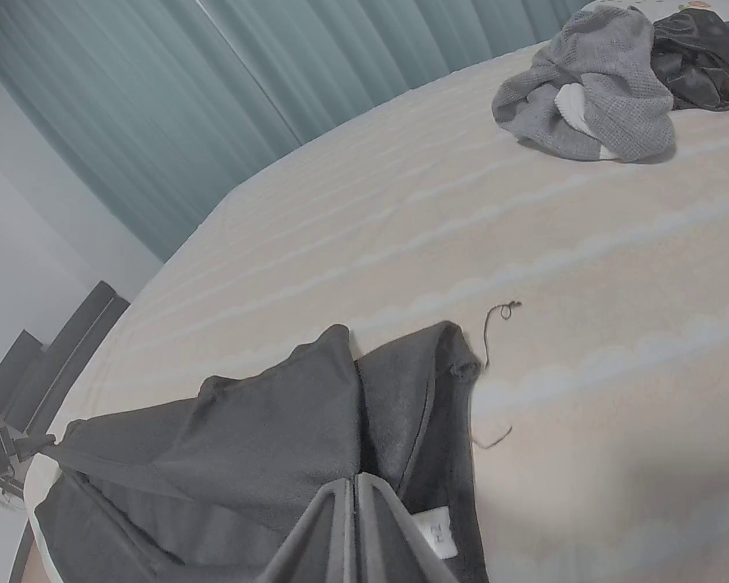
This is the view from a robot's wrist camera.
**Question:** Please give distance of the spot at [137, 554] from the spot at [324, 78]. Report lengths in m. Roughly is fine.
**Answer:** about 1.59 m

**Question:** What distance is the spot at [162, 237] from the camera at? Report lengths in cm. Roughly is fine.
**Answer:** about 200 cm

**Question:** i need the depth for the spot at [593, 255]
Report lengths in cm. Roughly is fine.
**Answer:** about 16 cm

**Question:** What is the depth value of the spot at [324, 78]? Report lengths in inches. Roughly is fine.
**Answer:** about 48 in

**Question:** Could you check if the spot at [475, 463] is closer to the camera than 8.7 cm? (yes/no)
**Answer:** no

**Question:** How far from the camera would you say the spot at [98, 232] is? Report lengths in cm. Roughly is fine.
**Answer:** about 171 cm

